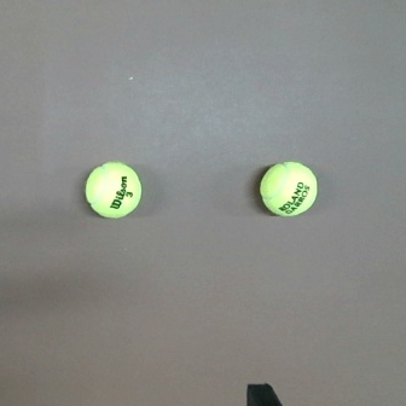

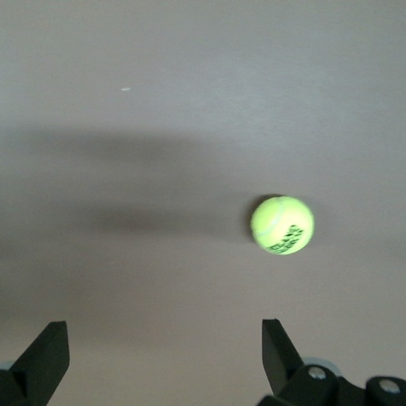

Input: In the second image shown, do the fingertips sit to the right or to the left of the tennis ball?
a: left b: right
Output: a
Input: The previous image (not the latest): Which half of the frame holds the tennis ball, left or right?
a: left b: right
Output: a
